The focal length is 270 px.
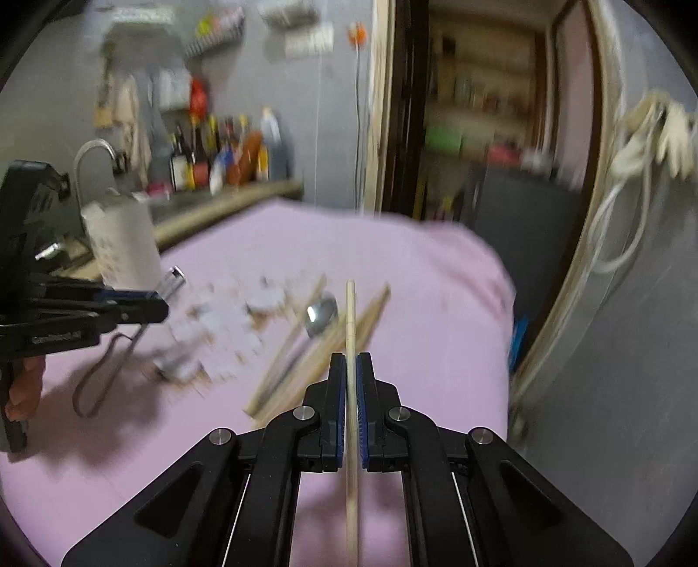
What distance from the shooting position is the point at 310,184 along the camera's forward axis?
0.836 meters

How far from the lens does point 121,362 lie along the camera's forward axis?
0.186 m

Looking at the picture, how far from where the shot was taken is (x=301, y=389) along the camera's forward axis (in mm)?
193

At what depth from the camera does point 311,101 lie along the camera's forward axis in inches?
26.88

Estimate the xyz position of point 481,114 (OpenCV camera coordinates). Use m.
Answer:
(0.972, -1.271, 1.433)

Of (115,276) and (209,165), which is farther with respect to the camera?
(209,165)

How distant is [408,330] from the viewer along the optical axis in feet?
0.825

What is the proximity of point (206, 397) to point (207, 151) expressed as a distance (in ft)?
2.903

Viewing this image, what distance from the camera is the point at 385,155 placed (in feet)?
2.441

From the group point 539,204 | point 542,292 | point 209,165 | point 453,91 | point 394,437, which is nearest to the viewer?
point 394,437

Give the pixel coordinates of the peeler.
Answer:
[118, 349]

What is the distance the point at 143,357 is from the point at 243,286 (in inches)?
5.75

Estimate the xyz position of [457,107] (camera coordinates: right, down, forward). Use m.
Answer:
(0.802, -1.324, 1.484)

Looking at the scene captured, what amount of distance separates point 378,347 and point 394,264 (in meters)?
0.154

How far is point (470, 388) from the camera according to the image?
18.9cm

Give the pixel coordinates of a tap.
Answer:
(97, 142)

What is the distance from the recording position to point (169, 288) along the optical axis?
18.9cm

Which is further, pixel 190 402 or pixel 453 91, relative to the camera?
pixel 453 91

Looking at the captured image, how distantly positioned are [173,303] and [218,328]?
0.088 m
